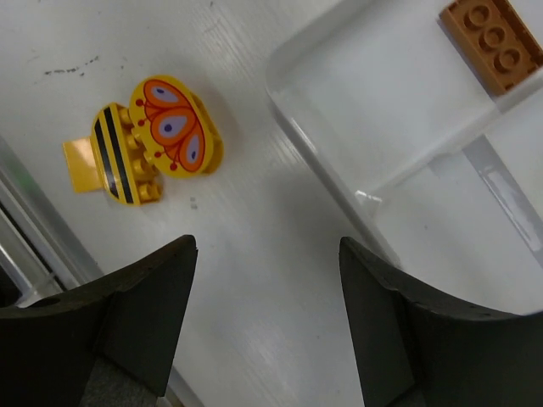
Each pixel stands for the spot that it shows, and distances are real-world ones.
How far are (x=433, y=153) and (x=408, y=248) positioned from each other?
63mm

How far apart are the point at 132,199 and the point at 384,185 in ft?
0.517

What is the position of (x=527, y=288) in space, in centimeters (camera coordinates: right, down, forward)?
(16.4, 5.8, 21.7)

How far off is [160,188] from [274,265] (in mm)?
93

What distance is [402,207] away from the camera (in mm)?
217

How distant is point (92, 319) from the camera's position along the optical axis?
7.0 centimetres

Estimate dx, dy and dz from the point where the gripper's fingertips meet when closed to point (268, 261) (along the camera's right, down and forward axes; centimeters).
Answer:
(-0.1, 2.2, 7.9)

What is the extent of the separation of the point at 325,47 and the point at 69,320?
0.675 feet

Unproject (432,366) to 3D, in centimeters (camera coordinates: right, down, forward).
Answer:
(2.8, 3.0, 6.1)

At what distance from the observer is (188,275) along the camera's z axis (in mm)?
142

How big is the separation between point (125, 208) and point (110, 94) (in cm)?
7.8

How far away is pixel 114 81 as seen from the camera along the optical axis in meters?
0.224

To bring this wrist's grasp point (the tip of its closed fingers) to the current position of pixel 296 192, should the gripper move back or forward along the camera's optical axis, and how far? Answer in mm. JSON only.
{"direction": "forward", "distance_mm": 74}

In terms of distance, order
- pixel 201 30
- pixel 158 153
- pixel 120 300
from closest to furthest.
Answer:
pixel 120 300 < pixel 158 153 < pixel 201 30

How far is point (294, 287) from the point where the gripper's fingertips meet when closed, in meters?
0.091

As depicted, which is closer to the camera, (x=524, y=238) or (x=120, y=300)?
(x=120, y=300)

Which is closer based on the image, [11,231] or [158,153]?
[158,153]

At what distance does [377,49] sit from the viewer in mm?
212

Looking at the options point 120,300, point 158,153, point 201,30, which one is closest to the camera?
point 120,300

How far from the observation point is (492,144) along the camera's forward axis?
211 mm

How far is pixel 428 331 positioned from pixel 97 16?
0.264 m

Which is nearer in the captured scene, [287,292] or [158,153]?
[158,153]

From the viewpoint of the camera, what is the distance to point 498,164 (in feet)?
0.694

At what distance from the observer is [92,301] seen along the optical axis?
0.250ft

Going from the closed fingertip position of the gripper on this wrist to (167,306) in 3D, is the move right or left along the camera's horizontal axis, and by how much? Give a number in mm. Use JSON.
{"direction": "left", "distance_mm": 33}

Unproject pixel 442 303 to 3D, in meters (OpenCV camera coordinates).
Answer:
(0.038, 0.024, 0.076)

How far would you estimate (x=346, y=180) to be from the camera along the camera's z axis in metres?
0.219
